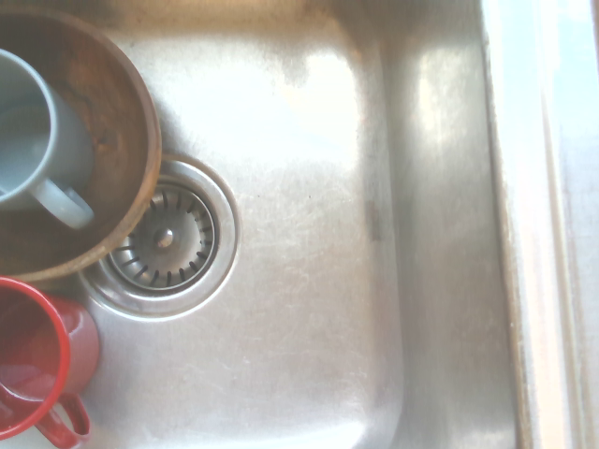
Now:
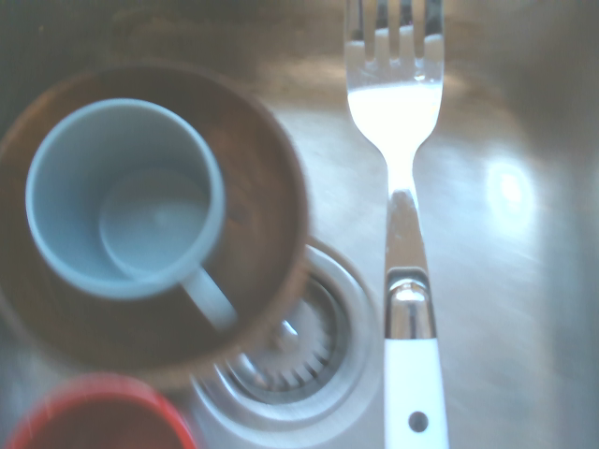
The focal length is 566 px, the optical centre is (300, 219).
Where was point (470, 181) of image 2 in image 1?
[306, 87]
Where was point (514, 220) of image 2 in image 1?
[343, 117]
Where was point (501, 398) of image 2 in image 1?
[336, 263]
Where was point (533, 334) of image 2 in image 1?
[362, 210]
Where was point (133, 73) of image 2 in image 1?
out of view
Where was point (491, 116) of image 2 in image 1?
[321, 28]
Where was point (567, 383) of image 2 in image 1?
[389, 247]
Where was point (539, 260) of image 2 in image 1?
[365, 149]
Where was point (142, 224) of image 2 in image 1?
[21, 150]
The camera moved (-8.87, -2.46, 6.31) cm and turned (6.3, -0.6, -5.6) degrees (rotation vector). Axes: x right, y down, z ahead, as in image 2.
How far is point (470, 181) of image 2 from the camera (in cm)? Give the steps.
In image 1: (306, 87)
Lens distortion: small
Corrected for the turn = (306, 87) rotated by (-6.3, 0.6, 5.6) degrees = (321, 153)
Shift in x = 321 − 470 = -149 px
Pixels from centre = 321 − 300 = 21 px
Depth = (focal length × move right − pixels from centre × move ahead) ÷ shift = (566 × (-8.87) − 21 × 6.31) ÷ (-149) = (-5020.42 − 132.51) ÷ (-149) = -5152.93 ÷ (-149) = 34.6 cm
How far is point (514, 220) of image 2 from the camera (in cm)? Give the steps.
In image 1: (343, 117)
Lens distortion: small
Corrected for the turn = (343, 117) rotated by (-6.3, 0.6, 5.6) degrees = (355, 185)
Shift in x = 355 − 514 = -159 px
Pixels from centre = 355 − 300 = 55 px
Depth = (focal length × move right − pixels from centre × move ahead) ÷ shift = (566 × (-8.87) − 55 × 6.31) ÷ (-159) = (-5020.42 − 347.05) ÷ (-159) = -5367.47 ÷ (-159) = 33.8 cm
